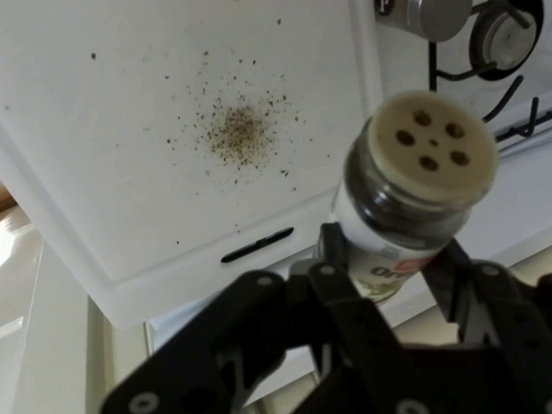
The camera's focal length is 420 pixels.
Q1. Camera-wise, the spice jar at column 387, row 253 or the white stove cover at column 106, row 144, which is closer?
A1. the spice jar

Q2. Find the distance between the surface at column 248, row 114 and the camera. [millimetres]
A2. around 324 mm

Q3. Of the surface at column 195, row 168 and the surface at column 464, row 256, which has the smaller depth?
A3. the surface at column 464, row 256

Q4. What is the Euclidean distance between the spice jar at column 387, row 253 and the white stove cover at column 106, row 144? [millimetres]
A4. around 232 mm

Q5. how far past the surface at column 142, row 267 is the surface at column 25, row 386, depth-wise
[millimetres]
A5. around 183 mm

